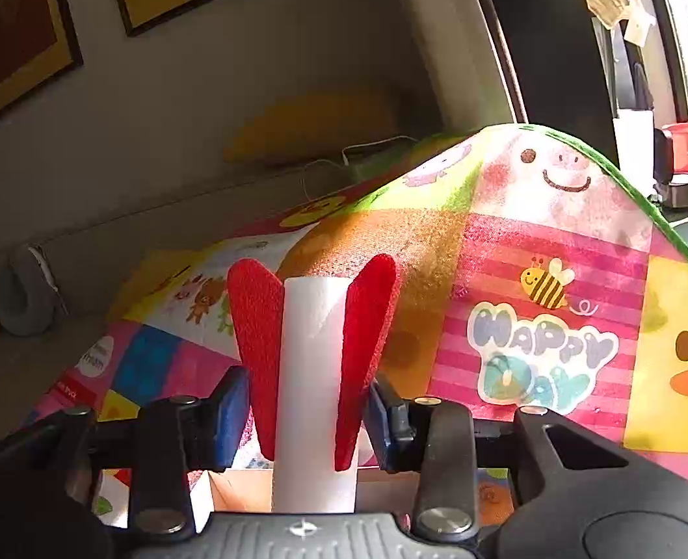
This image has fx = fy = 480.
The spot at <345, 248> and the spot at <2, 151>: which one is nearer to the camera? spot at <345, 248>
By how much does the camera's distance to the spot at <634, 39> exceed its distance to the spot at <437, 333>? Measure in centimetres. Digits only. 61
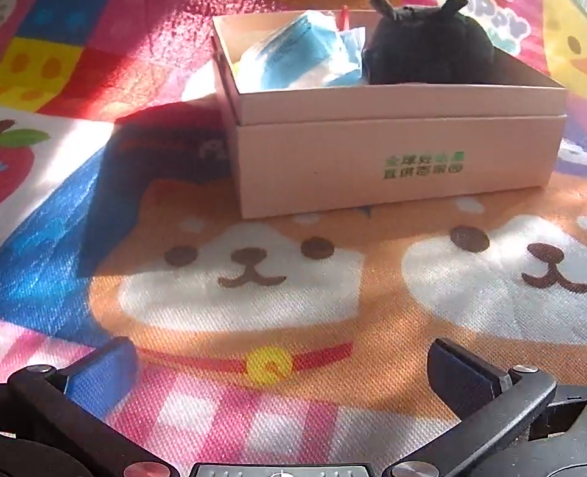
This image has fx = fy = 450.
The spot at <82, 422> and the spot at <391, 168>: which one is nearer to the camera? spot at <82, 422>
By how much does the camera's distance to the spot at <106, 42> exceed its distance to the spot at <251, 470>? Measure in centimetres. Digits only. 33
